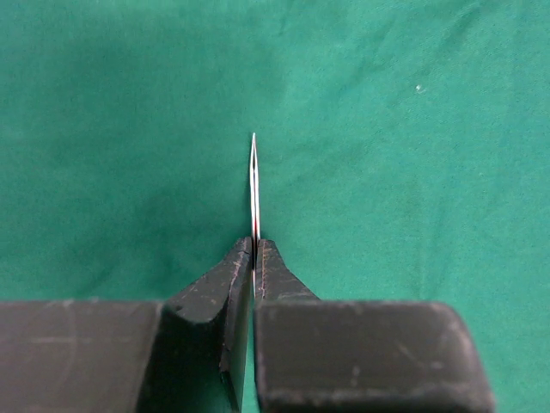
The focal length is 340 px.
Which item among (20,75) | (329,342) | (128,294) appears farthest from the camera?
(128,294)

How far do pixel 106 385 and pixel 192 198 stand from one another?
115 mm

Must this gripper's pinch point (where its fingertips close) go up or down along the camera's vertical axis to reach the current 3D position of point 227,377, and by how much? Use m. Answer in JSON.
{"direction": "down", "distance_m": 0.019}

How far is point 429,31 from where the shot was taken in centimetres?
13.4

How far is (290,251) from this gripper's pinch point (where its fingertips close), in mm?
17

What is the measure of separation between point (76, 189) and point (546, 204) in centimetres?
22.0

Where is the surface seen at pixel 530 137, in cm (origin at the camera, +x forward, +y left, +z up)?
(15.5, -12.2, 3.4)

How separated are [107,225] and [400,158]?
0.130 meters

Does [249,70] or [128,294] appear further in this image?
[128,294]

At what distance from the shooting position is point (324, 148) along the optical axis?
14.3 cm

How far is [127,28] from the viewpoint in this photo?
0.120 m

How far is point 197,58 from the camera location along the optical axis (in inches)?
4.95

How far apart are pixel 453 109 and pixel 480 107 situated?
0.52 inches

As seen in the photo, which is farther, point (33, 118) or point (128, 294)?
point (128, 294)

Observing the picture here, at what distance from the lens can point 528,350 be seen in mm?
198

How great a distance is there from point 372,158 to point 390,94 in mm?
27

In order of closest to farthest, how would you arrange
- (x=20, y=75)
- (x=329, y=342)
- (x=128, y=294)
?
(x=329, y=342) → (x=20, y=75) → (x=128, y=294)

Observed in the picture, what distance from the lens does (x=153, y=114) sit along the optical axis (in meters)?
0.130

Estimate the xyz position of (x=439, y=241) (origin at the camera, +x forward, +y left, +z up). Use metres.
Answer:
(0.166, -0.085, -0.016)

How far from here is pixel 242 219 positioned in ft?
0.485

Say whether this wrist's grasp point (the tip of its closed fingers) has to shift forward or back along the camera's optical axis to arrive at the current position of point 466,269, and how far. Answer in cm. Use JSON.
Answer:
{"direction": "forward", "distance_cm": 2.4}

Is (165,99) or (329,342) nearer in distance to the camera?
(329,342)

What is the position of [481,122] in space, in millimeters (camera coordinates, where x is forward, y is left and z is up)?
(150, -96, 39)

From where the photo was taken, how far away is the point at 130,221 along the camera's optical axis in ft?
0.463

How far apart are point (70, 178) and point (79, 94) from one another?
0.108 ft

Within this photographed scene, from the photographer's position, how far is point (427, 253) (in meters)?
0.167

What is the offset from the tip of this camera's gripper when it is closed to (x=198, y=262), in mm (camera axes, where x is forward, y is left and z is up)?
(2, 26, -7)
